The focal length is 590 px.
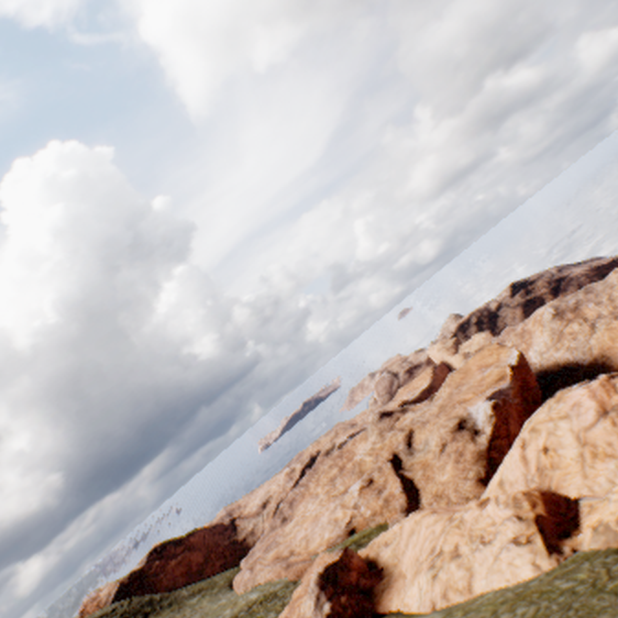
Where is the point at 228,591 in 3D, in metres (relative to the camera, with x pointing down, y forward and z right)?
(27.25, 57.52, -8.08)

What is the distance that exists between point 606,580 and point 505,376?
129 feet

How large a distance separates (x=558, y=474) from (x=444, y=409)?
31.8 meters

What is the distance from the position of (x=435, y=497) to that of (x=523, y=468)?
16.4m

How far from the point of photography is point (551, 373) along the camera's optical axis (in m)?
75.4

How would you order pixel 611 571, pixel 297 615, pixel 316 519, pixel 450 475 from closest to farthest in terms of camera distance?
pixel 611 571
pixel 297 615
pixel 450 475
pixel 316 519

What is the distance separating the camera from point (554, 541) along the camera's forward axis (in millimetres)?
26619

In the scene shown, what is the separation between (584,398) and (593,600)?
16.3 meters

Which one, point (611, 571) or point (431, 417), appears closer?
point (611, 571)

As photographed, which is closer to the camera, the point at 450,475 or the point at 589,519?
the point at 589,519

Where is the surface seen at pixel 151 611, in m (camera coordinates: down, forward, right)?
(30.61, 59.65, -16.24)

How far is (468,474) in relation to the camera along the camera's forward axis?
4821 centimetres

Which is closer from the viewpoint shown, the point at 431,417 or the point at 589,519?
the point at 589,519

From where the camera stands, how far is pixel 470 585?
92.7ft

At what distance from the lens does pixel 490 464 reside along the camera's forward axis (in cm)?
4880

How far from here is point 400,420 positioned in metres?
78.1

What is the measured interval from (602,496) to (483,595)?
7626mm

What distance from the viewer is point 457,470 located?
162 ft

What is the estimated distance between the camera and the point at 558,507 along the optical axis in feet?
93.9

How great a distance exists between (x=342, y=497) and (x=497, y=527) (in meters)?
34.0

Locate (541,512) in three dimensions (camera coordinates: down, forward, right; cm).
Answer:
(913, 2798, 1031)

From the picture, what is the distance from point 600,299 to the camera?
77935 millimetres

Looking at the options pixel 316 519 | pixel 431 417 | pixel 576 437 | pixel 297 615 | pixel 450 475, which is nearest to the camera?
pixel 576 437
